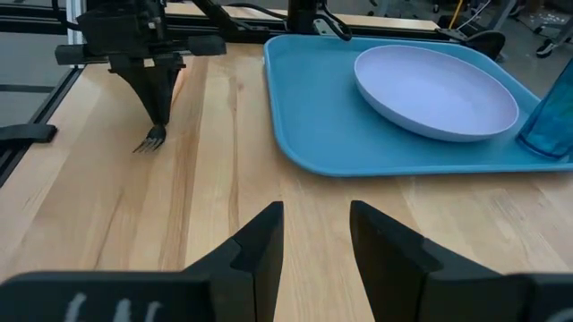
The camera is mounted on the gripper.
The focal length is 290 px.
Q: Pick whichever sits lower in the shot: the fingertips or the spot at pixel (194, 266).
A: the spot at pixel (194, 266)
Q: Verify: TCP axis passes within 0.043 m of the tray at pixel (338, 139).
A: no
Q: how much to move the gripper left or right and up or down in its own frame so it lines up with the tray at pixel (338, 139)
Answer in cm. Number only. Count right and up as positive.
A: 5.5, -4.8
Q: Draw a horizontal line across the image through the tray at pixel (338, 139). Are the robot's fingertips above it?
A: no
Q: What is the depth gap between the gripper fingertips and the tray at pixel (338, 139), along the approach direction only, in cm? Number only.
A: 26.4
